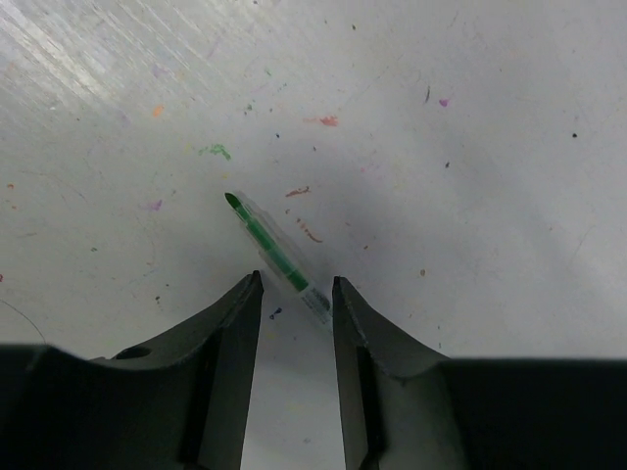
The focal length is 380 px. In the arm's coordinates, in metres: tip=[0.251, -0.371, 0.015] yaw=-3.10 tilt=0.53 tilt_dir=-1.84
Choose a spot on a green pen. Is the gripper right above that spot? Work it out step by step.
Green pen: at (281, 261)
Going straight down, the gripper lands at: (295, 277)
Error right in the image ≈ -0.006 m
Error up in the image ≈ 0.006 m
Image right, in the arm's axes = (cos(yaw), sin(yaw)) = (cos(-3.10), sin(-3.10)) = (-0.999, -0.042)
Image up, in the arm's axes = (-sin(yaw), cos(yaw)) = (0.042, -0.999)
Move = error right · image right + error up · image up = -0.006 · (-0.999, -0.042) + 0.006 · (0.042, -0.999) = (0.006, -0.006) m
Goal = tip + move = (0.251, -0.371) + (0.006, -0.006) = (0.257, -0.377) m
Length of the move = √(0.006² + (-0.006)²) = 0.008 m
Lined up (within 0.02 m)? 0.008 < 0.02, so yes
